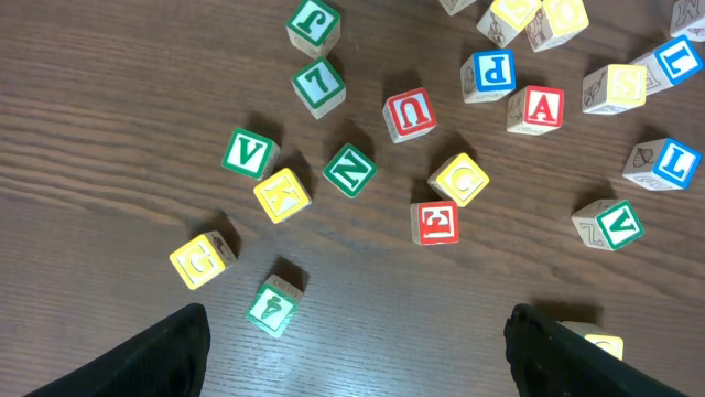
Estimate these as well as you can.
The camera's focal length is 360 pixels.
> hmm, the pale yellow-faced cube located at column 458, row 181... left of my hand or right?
right
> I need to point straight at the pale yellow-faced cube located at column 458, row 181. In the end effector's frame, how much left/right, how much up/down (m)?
right: 0.076, then down: 0.032
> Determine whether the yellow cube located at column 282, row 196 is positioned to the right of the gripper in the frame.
no
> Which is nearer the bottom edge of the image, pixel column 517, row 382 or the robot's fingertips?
pixel column 517, row 382
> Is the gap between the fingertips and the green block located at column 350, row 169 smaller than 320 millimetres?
yes
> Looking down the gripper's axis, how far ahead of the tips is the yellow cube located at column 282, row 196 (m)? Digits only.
0.160
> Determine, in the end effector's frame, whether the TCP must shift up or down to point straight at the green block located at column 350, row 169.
down
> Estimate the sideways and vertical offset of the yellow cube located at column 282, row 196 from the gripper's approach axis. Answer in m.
left: 0.051, then down: 0.039
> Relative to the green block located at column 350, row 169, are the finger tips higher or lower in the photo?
lower
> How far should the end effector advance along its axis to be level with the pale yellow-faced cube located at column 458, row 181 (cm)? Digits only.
17.0
